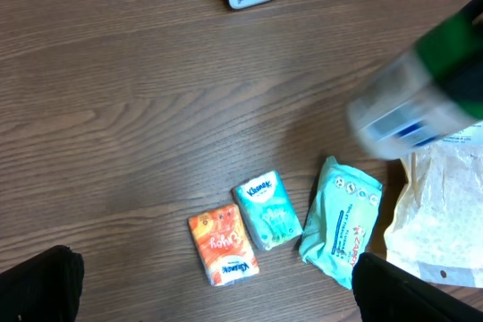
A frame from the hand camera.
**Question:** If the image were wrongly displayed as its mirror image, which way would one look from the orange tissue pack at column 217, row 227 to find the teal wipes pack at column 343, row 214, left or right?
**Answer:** left

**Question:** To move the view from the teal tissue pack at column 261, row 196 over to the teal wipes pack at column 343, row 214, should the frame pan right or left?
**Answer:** right

